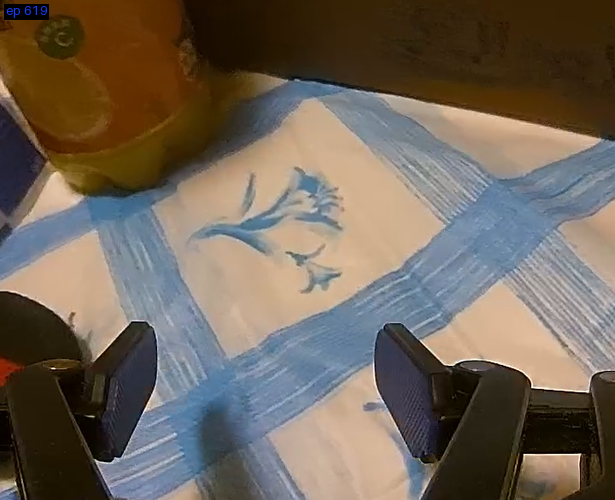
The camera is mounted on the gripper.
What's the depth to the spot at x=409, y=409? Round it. 12 cm
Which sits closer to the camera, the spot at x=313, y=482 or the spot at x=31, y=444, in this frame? The spot at x=31, y=444
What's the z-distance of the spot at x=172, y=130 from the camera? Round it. 26 cm
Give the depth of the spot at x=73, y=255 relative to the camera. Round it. 25 cm
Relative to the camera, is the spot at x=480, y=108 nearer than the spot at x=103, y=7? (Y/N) N
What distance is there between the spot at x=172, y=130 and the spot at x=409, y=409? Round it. 18 cm
